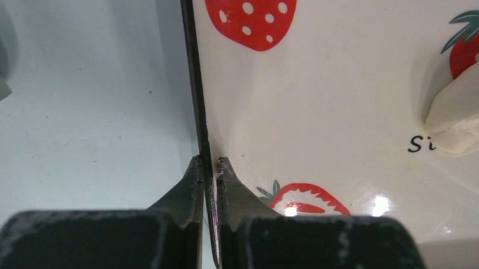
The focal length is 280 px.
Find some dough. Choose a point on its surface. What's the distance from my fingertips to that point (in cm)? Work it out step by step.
Where the fingertips would meet: pixel (212, 165), depth ≈ 14.9 cm
Dough: pixel (454, 123), depth ≈ 13.8 cm
Forward = object depth - fingertip depth = 13.8 - 14.9 = -1.1 cm
Right of the fingertips ≈ 12.3 cm
Down from the fingertips ≈ -2.3 cm
Total distance = √(forward² + right² + down²) = √((-1.1)² + 12.3² + (-2.3)²) = 12.6 cm
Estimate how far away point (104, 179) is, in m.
0.166
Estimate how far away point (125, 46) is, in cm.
13.5
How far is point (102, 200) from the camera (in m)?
0.173
